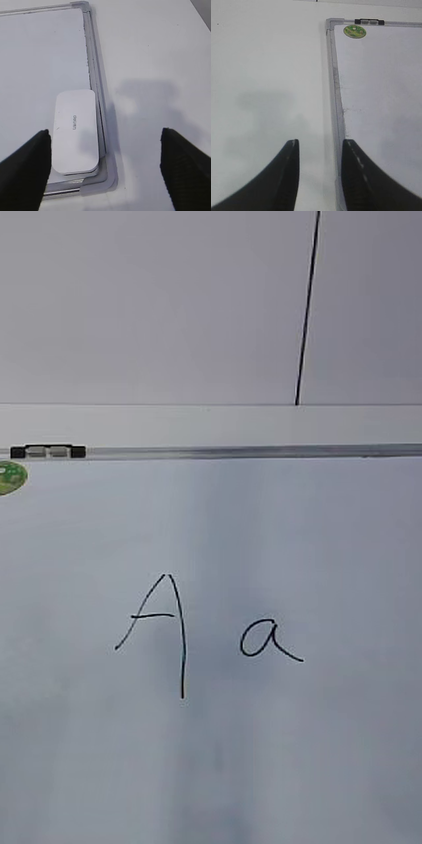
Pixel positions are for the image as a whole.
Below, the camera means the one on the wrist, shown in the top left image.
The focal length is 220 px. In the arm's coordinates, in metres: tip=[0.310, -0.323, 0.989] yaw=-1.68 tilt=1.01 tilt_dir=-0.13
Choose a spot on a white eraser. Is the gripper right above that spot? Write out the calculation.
White eraser: pixel (74, 130)
Going straight down, the gripper lands at: (98, 198)
Gap right in the picture: about -0.034 m
Gap up in the picture: about 0.081 m
Picture right, in the arm's axes = (cos(yaw), sin(yaw)) = (cos(-1.68), sin(-1.68)) = (-0.109, -0.994)
Picture up, in the arm's axes = (-sin(yaw), cos(yaw)) = (0.994, -0.109)
Move = gap right * picture right + gap up * picture up = -0.034 * (-0.109, -0.994) + 0.081 * (0.994, -0.109) = (0.084, 0.025) m
Goal = tip + move = (0.310, -0.323) + (0.084, 0.025) = (0.394, -0.298) m
Distance to move = sqrt(0.084^2 + 0.025^2) = 0.088 m
Lined up (within 0.02 m)? 0.088 >= 0.02, so no
